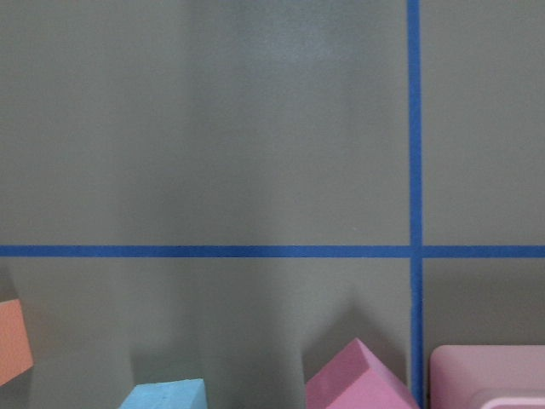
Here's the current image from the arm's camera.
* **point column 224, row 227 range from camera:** 0.33 m.
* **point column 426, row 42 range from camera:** 0.32 m.
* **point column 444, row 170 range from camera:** 0.32 m.
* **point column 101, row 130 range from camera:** 0.34 m.
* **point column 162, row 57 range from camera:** 0.33 m.
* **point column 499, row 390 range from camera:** 0.24 m.
